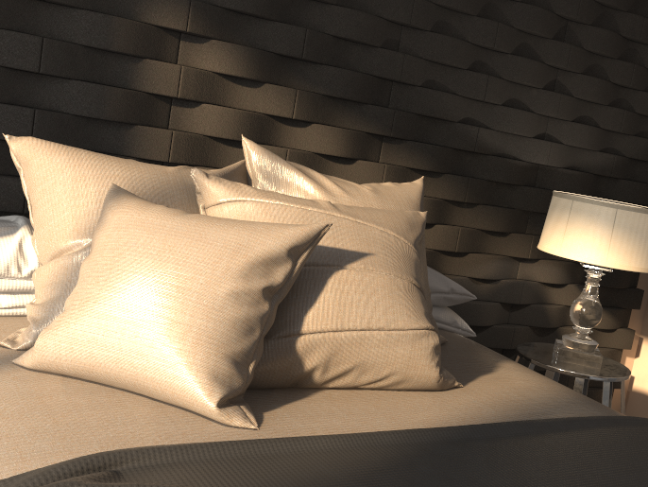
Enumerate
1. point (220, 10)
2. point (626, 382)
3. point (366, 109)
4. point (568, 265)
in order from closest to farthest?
point (220, 10)
point (366, 109)
point (568, 265)
point (626, 382)

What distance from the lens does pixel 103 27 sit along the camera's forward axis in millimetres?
2450

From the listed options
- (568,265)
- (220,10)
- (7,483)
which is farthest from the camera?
(568,265)

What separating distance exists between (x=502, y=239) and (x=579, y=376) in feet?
2.27

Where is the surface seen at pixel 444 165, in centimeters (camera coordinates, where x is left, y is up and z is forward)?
(-46, 30, 315)

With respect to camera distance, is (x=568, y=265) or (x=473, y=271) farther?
(x=568, y=265)

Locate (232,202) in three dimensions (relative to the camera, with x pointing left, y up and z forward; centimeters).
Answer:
(21, 9, 193)

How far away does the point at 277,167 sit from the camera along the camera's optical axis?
226 cm

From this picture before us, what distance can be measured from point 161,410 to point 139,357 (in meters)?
0.11

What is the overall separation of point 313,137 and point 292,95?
6.6 inches

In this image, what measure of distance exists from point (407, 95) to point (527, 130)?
23.3 inches

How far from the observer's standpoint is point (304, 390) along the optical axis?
182cm

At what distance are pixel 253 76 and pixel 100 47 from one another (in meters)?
0.48

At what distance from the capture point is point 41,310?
183 cm

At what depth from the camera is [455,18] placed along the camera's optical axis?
308 centimetres

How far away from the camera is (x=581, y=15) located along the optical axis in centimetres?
333

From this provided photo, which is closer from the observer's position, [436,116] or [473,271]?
[436,116]

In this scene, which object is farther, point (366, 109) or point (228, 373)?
point (366, 109)

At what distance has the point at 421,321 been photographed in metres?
1.89

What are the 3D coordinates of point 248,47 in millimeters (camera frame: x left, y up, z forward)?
(234, 618, 2667)

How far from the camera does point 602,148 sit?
11.8ft

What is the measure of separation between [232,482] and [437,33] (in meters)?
2.16

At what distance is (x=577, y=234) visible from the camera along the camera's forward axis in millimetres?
2943
